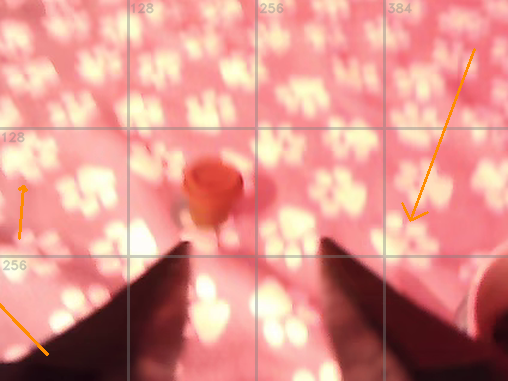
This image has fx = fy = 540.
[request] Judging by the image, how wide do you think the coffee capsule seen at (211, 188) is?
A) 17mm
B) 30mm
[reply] B
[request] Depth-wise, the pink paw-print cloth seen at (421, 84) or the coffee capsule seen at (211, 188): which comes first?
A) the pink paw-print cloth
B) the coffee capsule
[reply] B
